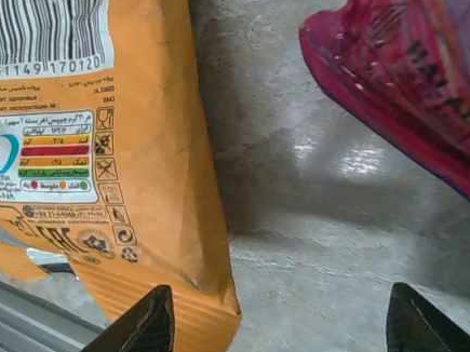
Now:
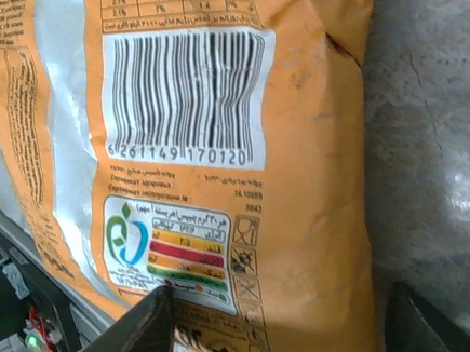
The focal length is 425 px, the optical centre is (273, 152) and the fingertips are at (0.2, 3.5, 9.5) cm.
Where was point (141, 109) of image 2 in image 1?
[2, 33]
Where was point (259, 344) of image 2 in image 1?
[121, 222]
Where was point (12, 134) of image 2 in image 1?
out of view
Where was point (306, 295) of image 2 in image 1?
[153, 161]
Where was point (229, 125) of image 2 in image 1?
[84, 37]
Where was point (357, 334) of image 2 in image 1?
[199, 189]
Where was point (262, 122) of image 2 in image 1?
[109, 28]
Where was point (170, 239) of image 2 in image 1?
[42, 141]
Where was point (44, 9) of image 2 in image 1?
out of view
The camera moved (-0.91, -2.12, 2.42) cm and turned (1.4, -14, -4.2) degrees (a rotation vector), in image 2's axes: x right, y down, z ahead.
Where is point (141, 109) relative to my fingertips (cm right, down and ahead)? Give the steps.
Same point in image 1: (2, 33)
Lens distortion: small
Corrected for the turn = (2, 33) rotated by (-1.4, 14, 4.2) degrees = (139, 43)
Disparity in y = 43 - 109 = -66 px
Pixels from centre = 43 - 152 = -109 px
Depth = (focal length * move down - pixels from centre * move ahead) / disparity = (425 * (-2.12) - (-109) * 2.42) / (-66) = (-901 - (-263.78)) / (-66) = -637.22 / (-66) = 9.7 cm
Right of the camera = (x - centre x) * depth / focal length = (141 - 273) * 9.7 / 425 = -3.0 cm
Down from the camera = (y - centre y) * depth / focal length = (109 - 152) * 9.7 / 425 = -1.0 cm
Offset = (right, down, depth) - fingertips = (-3.0, -1.0, 9.7) - (0.2, 3.5, 9.5) = (-3.2, -4.5, 0.2) cm
Would the fingertips close on that exact spot? no
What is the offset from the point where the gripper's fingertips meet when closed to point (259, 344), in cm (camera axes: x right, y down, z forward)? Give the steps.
Same point in image 1: (121, 222)
Lens distortion: small
Corrected for the turn = (121, 222) rotated by (-1.4, 14, 4.2) degrees = (226, 222)
Disparity in y = 222 - 344 = -122 px
Pixels from centre = 222 - 152 = 70 px
Depth = (focal length * move down - pixels from centre * move ahead) / disparity = (425 * (-2.12) - 70 * 2.42) / (-122) = (-901 - 169.4) / (-122) = -1070.4 / (-122) = 8.8 cm
Right of the camera = (x - centre x) * depth / focal length = (259 - 273) * 8.8 / 425 = -0.3 cm
Down from the camera = (y - centre y) * depth / focal length = (344 - 152) * 8.8 / 425 = 4.0 cm
Offset = (right, down, depth) - fingertips = (-0.3, 4.0, 8.8) - (0.2, 3.5, 9.5) = (-0.5, 0.5, -0.7) cm
Would the fingertips close on that exact spot? yes
